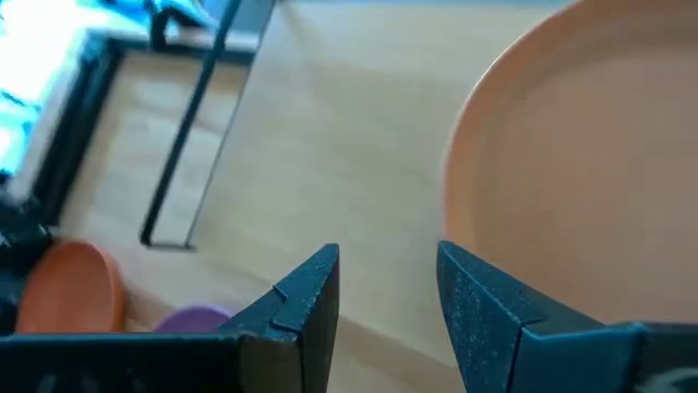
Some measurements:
> Estimate the vertical offset, in the end effector's frame, from the end-effector axis to the peach-pink plate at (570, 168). [centimetres] Round it.
In the gripper frame, the vertical correction needed to align with the peach-pink plate is 1 cm up.
> Sideways, where's the peach-pink plate compared to the fingertips in centimetres? Round it.
The horizontal offset in the image from the tool tip to the peach-pink plate is 9 cm to the right.
> Please estimate how far the peach-pink plate lies ahead of the gripper tips along its pointing axis. [centimetres] Round it.
For the fingertips to be even with the peach-pink plate, the arm must advance 7 cm.
